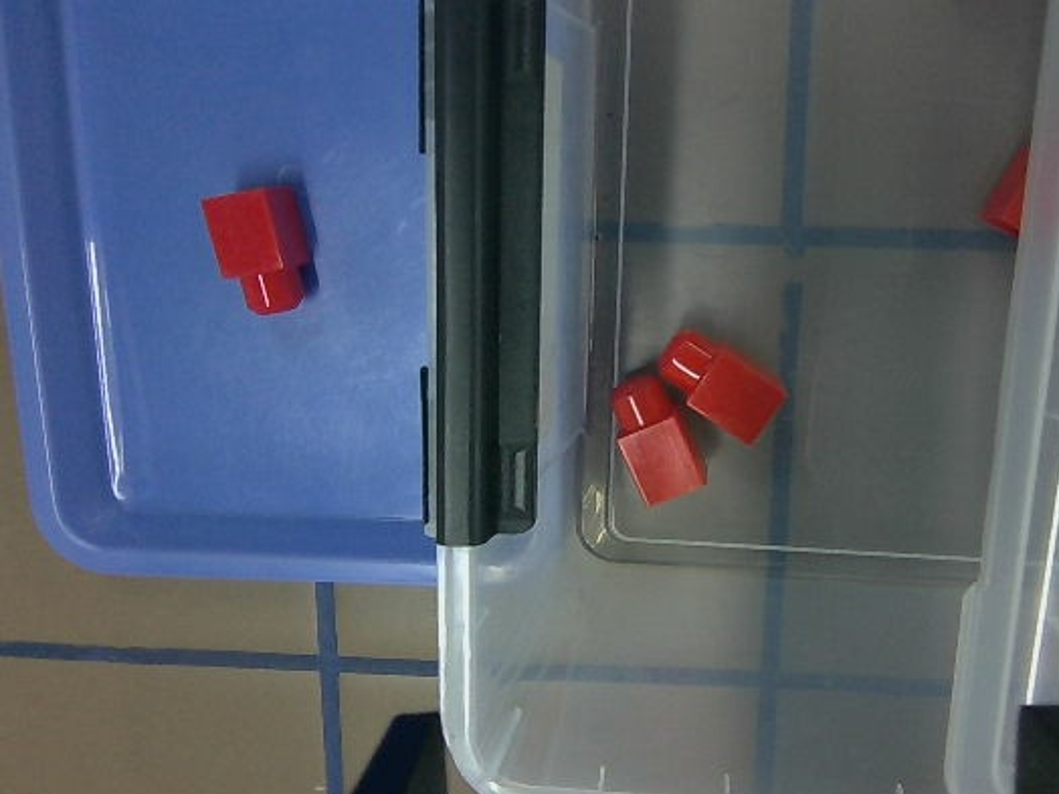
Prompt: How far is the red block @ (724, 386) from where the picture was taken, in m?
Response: 0.425 metres.

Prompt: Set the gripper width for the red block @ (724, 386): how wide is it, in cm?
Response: 3.3 centimetres.

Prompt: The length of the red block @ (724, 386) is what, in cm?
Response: 5.6 centimetres.

